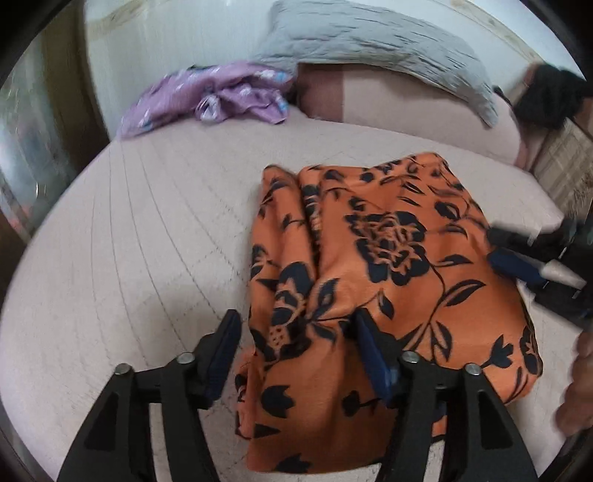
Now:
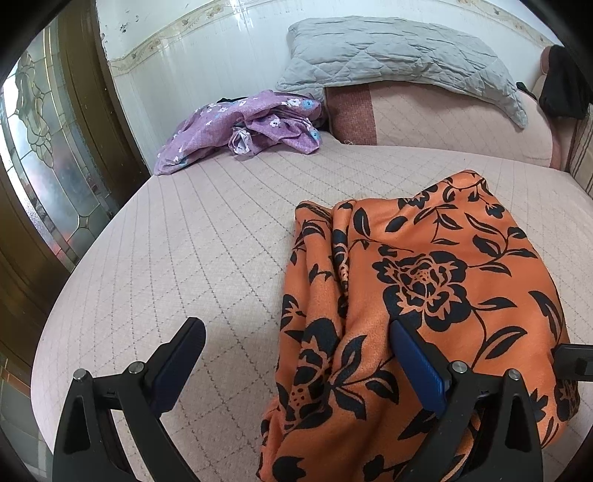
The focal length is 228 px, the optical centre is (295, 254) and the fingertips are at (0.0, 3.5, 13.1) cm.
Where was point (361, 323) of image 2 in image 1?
[334, 267]
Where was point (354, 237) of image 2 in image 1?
[328, 187]
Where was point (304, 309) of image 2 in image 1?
[276, 257]
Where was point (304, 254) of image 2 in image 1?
[273, 209]
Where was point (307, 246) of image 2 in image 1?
[277, 200]
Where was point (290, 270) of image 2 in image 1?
[257, 225]
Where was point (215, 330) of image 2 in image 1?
[180, 289]
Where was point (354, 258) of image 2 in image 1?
[327, 209]
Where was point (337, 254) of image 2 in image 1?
[308, 205]
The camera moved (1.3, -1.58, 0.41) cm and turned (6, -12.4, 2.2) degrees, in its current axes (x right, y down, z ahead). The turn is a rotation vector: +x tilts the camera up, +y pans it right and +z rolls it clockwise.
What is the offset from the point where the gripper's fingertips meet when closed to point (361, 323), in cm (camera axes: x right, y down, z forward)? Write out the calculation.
In image 1: (334, 267)
Lens distortion: too large to triangulate
Depth: about 10.2 cm
Right of the camera: about 3.1 cm
Down from the camera: about 3.3 cm
From the fingertips = (right, down, depth) - fingertips = (3.1, 3.3, 10.2) - (0.0, 3.5, 13.1) = (3.1, -0.2, -2.9) cm
Is that point where the fingertips would close? maybe
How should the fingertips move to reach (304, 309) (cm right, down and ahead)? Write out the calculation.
In image 1: (276, 257)
Lens distortion: small
Without the rotation = (276, 257) rotated by (-6, 12.4, -2.2) degrees = (326, 281)
Parallax in y = 281 - 309 = -28 px
Pixels from centre = 281 - 254 = 27 px
Depth = (focal length * move down - pixels from centre * move ahead) / parallax = (228 * (-1.58) - 27 * 0.41) / (-28) = (-360.24 - 11.07) / (-28) = -371.31 / (-28) = 13.3 cm
Right of the camera = (x - centre x) * depth / focal length = (304 - 295) * 13.3 / 228 = 0.5 cm
Down from the camera = (y - centre y) * depth / focal length = (309 - 254) * 13.3 / 228 = 3.2 cm
From the fingertips = (right, down, depth) - fingertips = (0.5, 3.2, 13.3) - (0.0, 3.5, 13.1) = (0.5, -0.3, 0.2) cm
Is that point where the fingertips would close? yes
